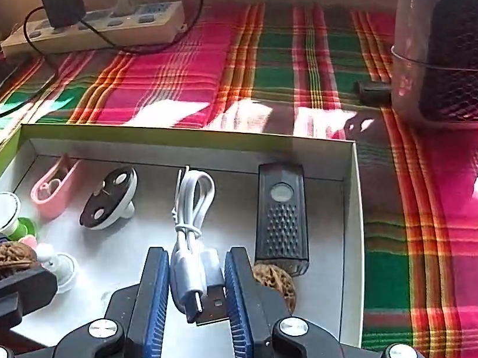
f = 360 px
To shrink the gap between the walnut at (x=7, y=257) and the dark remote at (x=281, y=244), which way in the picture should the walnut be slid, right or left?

Right

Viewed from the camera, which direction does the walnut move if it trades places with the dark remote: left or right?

Right

